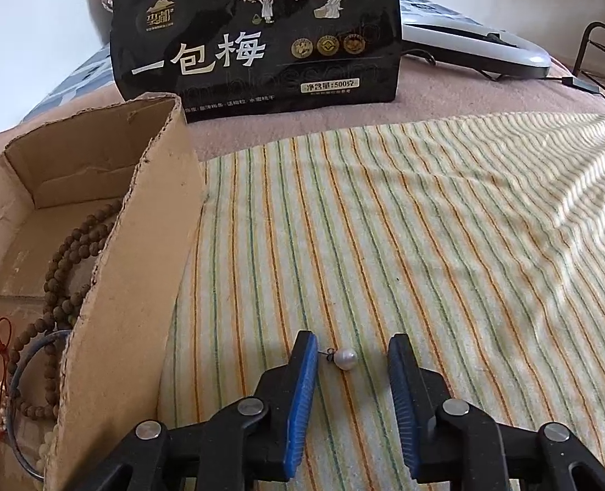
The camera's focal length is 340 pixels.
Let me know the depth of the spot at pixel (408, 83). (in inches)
That's 11.2 in.

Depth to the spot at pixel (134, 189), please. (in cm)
10.1 cm.

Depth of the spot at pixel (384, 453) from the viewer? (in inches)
Approximately 3.8 in.

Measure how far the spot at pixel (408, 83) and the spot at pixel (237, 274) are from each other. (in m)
Just about 0.247 m.

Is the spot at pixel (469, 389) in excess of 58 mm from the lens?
yes

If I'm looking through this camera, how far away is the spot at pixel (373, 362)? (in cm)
Estimated at 11.9 cm.

